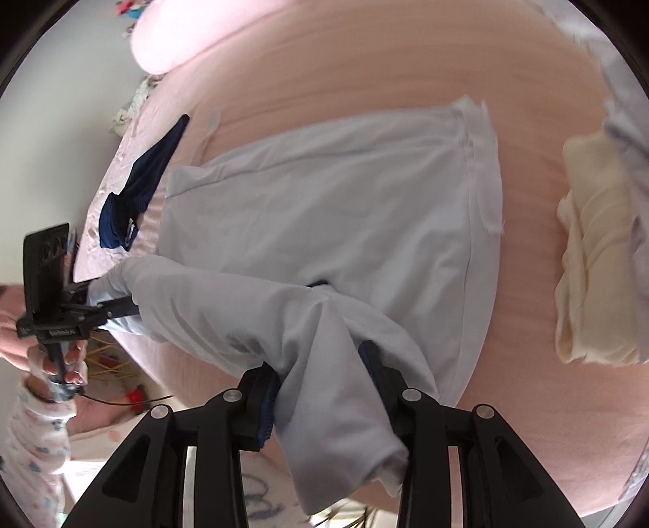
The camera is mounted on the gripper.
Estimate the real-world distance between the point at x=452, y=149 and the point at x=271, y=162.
approximately 161mm
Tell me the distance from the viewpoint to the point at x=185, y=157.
approximately 286mm
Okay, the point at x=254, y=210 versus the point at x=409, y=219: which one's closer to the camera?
the point at x=409, y=219
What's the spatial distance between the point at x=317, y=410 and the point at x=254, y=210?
approximately 173mm
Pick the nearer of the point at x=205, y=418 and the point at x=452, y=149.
the point at x=205, y=418
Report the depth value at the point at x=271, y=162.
approximately 214mm
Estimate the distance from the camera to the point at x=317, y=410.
approximately 77mm
